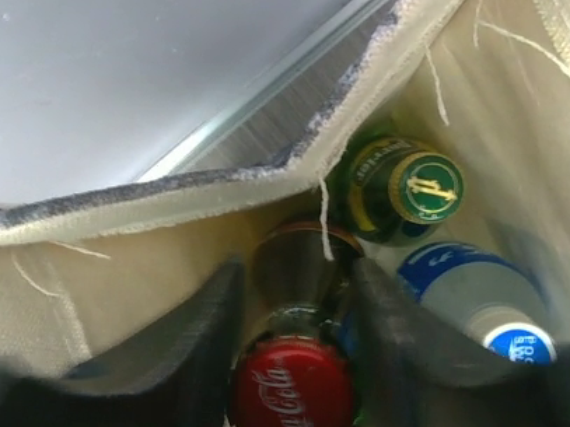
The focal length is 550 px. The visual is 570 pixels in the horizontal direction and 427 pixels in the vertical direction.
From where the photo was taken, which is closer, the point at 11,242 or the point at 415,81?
the point at 11,242

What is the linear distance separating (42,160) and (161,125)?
0.080 m

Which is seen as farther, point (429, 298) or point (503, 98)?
point (429, 298)

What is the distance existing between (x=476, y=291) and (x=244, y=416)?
0.133 meters

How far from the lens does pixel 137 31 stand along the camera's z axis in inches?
9.24

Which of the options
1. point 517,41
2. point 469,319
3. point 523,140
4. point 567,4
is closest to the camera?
point 567,4

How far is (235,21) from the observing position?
0.947ft

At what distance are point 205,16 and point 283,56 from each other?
9.4cm

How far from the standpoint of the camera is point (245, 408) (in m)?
0.110

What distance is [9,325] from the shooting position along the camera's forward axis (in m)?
0.109

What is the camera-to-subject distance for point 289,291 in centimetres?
13.6

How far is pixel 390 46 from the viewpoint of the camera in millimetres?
91

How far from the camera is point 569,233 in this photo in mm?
153

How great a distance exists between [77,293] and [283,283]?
0.160 feet

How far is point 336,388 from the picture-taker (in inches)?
4.28

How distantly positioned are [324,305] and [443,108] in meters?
0.132

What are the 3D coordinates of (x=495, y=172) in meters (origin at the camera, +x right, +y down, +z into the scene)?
(0.078, -0.015, 0.200)

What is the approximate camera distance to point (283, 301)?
130 millimetres

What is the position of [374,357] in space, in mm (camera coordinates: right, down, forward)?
(17, 28, 105)

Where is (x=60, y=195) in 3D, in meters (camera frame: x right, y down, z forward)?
(-0.132, -0.011, 0.331)

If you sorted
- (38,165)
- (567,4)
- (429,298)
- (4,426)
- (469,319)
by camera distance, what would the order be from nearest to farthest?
(4,426), (567,4), (469,319), (429,298), (38,165)

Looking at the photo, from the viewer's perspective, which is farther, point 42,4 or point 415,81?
point 415,81

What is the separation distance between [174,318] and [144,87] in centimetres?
20.7
